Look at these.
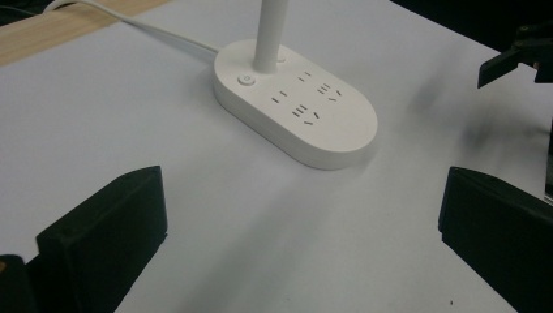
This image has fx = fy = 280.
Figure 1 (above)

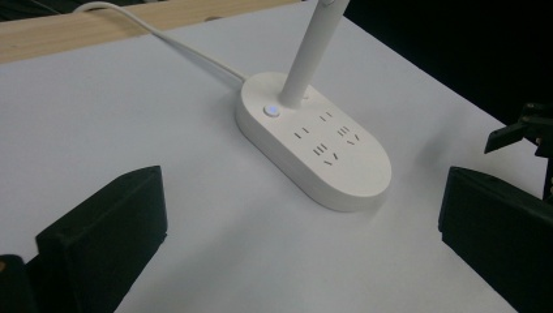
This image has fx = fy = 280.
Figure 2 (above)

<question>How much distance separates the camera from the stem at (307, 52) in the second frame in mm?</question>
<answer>244</answer>
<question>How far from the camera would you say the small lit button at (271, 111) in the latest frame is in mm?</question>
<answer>276</answer>
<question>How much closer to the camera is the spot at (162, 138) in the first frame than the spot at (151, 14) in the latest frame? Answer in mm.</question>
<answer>151</answer>
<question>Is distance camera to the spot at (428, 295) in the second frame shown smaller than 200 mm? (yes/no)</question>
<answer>no</answer>
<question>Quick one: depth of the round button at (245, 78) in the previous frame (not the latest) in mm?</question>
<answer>273</answer>
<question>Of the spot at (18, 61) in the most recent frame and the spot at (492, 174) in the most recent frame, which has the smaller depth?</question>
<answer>spot at (18, 61) in the most recent frame</answer>
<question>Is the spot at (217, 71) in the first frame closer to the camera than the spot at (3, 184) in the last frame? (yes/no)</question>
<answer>no</answer>
